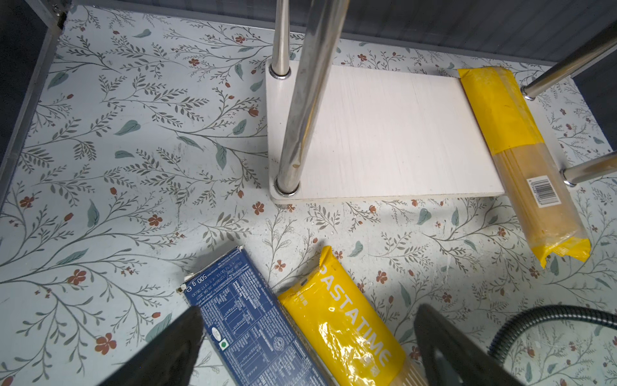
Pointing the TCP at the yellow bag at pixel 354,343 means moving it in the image down.
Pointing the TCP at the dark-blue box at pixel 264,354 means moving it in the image down.
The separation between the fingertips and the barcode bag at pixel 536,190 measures 371 mm.
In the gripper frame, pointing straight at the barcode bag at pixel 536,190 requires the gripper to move down.
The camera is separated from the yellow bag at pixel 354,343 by 252 mm.
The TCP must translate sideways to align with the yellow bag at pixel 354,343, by 55 mm right.
